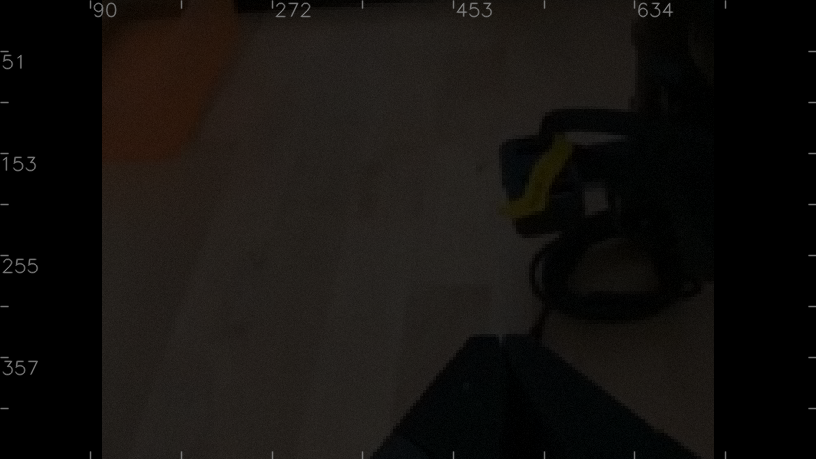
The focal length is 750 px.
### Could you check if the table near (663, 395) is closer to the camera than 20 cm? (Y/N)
N

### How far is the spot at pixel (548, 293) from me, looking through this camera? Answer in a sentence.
The photo places the spot at pixel (548, 293) at a depth of 40.7 cm.

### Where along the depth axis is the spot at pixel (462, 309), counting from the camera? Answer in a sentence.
The estimated depth of the spot at pixel (462, 309) from the camera is 42.6 cm.

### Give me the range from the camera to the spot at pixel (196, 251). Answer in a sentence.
The camera is separated from the spot at pixel (196, 251) by 48.7 cm.

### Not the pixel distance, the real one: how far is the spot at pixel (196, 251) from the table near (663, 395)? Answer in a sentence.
The direct distance between the spot at pixel (196, 251) and the table near (663, 395) works out to 29.7 cm.

